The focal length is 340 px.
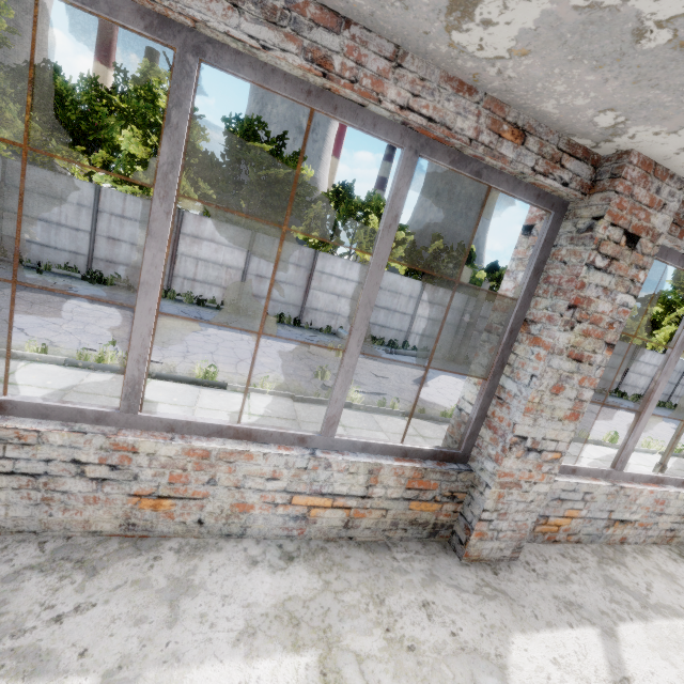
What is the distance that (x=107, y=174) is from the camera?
51.9 ft

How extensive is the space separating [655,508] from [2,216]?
19.9 m

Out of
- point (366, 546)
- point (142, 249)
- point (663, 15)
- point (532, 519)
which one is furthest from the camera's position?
point (142, 249)

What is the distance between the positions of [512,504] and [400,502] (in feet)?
3.02

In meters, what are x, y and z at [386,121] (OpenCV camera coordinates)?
(0.26, -1.31, 2.03)

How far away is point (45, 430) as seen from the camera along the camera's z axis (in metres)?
1.90

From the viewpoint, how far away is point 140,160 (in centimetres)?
1697

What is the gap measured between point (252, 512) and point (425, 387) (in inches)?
419

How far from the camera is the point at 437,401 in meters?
11.1

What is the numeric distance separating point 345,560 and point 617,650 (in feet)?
6.50

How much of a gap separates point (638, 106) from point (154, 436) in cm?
327

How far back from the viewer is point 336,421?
8.18 feet

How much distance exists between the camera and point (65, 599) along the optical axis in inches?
69.5

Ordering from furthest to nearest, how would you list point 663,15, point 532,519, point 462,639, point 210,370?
point 210,370, point 532,519, point 462,639, point 663,15

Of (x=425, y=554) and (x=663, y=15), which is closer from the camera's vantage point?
(x=663, y=15)

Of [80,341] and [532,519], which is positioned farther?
[80,341]

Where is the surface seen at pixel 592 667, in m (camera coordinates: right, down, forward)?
(1.62, 2.11, 2.21)

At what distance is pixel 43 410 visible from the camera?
197cm

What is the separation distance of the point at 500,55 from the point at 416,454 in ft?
8.47

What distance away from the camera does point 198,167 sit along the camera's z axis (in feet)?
56.9

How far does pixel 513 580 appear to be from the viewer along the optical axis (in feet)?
9.03

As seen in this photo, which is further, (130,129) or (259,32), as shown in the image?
(130,129)

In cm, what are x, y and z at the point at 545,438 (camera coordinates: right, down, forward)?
(158, 75, 266)
